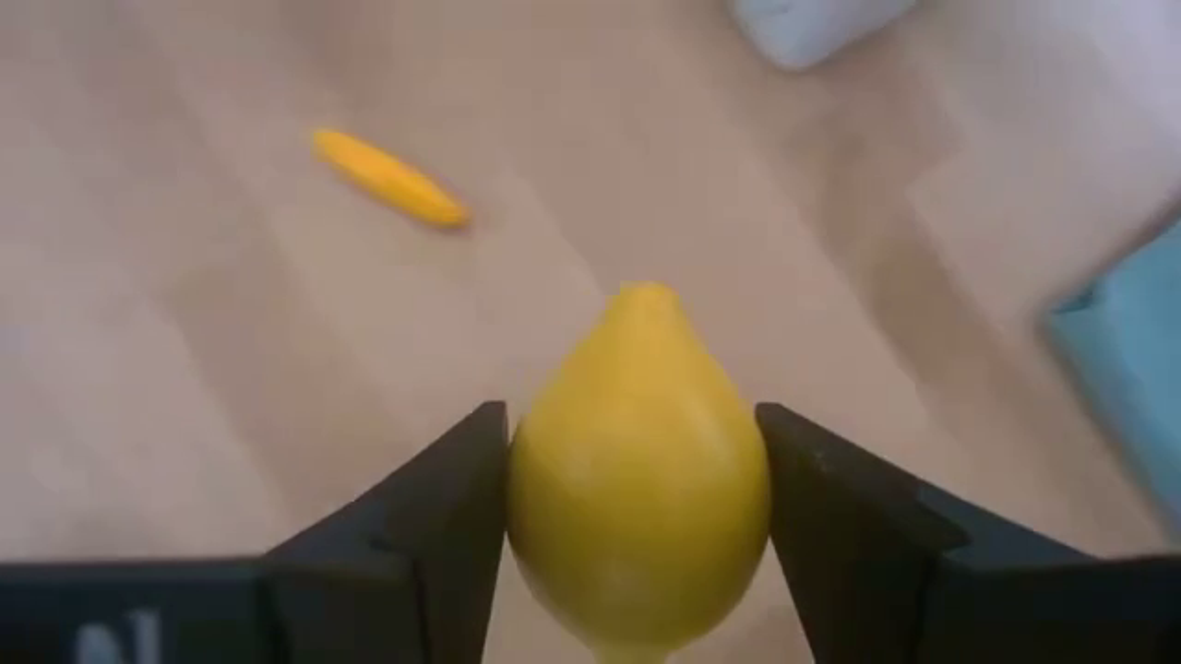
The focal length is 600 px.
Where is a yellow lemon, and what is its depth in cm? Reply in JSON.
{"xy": [637, 462], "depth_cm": 8.6}
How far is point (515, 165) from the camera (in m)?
0.255
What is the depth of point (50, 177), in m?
0.228
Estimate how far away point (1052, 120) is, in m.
0.297
